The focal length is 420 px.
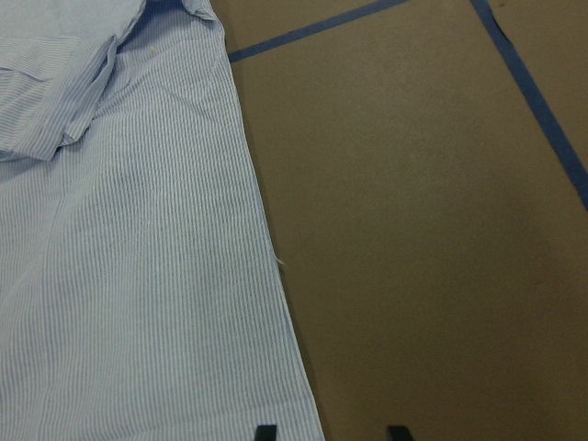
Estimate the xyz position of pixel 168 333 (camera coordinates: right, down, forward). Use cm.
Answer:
(-7.4, 6.7, 24.9)

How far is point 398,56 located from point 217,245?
17.7cm

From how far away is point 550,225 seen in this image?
0.740 ft

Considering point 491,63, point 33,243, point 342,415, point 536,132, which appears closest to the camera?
point 342,415

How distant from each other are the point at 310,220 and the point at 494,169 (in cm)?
11.0

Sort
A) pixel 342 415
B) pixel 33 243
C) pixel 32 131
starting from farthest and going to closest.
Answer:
pixel 32 131, pixel 33 243, pixel 342 415

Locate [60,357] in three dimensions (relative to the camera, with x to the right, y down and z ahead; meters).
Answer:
(-0.143, 0.085, 0.259)

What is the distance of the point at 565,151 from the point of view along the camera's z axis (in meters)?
0.239

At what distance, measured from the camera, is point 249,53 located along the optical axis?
1.065ft

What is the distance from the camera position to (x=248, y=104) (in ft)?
1.003

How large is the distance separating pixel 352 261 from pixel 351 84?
126mm

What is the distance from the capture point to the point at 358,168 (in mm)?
265

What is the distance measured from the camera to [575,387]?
195mm

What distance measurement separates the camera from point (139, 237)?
28.0 cm

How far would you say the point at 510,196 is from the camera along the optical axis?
9.31 inches

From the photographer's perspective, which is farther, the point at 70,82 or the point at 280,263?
the point at 70,82

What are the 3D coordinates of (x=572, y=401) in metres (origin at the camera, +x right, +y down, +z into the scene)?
(0.127, 0.084, 0.193)

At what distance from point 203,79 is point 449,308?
0.239 metres

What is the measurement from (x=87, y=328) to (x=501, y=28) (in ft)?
1.077

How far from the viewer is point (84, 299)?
0.270m

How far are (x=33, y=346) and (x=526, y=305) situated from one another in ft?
0.943

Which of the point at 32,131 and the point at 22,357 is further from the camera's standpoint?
the point at 32,131

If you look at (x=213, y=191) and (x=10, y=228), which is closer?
(x=213, y=191)
